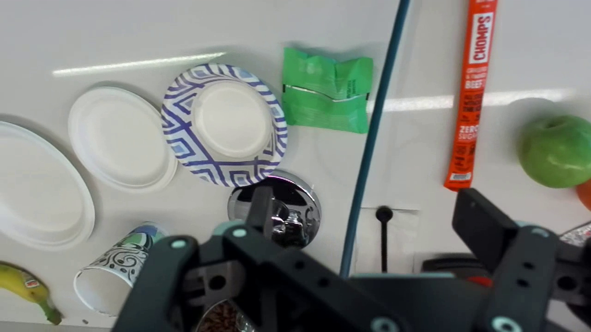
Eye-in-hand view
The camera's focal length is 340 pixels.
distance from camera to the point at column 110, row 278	46 centimeters.
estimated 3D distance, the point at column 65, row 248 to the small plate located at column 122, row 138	23 centimeters.
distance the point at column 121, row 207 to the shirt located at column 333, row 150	Shirt not visible.
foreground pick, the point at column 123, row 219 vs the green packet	The green packet.
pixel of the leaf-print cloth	Leaf-print cloth not found.
